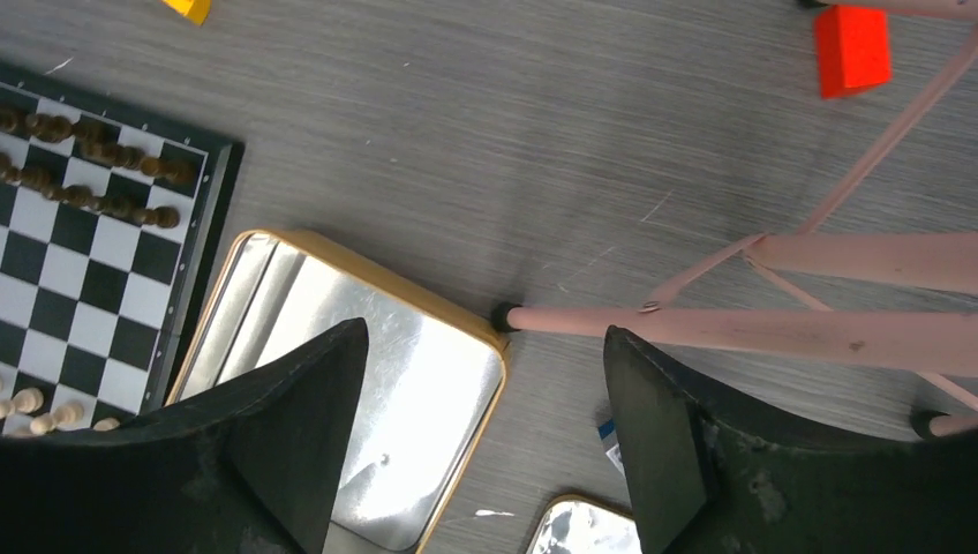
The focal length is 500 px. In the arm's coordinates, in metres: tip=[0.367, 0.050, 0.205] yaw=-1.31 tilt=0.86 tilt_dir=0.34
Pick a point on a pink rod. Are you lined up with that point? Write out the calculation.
Pink rod: pixel (918, 343)
Going straight down, the gripper lands at: (512, 296)
Gap right in the image ≈ 0.101 m
Gap up in the image ≈ 0.005 m (measured in the arm's xy plane; from this camera angle, the point appears below the landing spot)
Image right, in the arm's axes = (cos(yaw), sin(yaw)) = (cos(-1.31), sin(-1.31)) = (0.258, -0.966)
Image up, in the arm's axes = (-sin(yaw), cos(yaw)) = (0.966, 0.258)
Move = gap right · image right + gap up · image up = 0.101 · (0.258, -0.966) + 0.005 · (0.966, 0.258) = (0.031, -0.096) m
Goal = tip + move = (0.367, 0.050) + (0.031, -0.096) = (0.398, -0.046) m
Distance to move = √(0.031² + (-0.096)²) = 0.101 m
Lined up (within 0.02 m)? 0.101 ≥ 0.02, so no
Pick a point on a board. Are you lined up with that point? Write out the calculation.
Board: pixel (103, 276)
Going straight down, the gripper lands at: (512, 296)
Gap right in the image ≈ -0.288 m
Gap up in the image ≈ 0.011 m
Image right, in the arm's axes = (cos(yaw), sin(yaw)) = (cos(-1.31), sin(-1.31)) = (0.258, -0.966)
Image up, in the arm's axes = (-sin(yaw), cos(yaw)) = (0.966, 0.258)
Move = gap right · image right + gap up · image up = -0.288 · (0.258, -0.966) + 0.011 · (0.966, 0.258) = (-0.064, 0.281) m
Goal = tip + move = (0.367, 0.050) + (-0.064, 0.281) = (0.303, 0.331) m
Distance to move = √((-0.064)² + 0.281²) = 0.288 m
Lined up (within 0.02 m)? 0.288 ≥ 0.02, so no
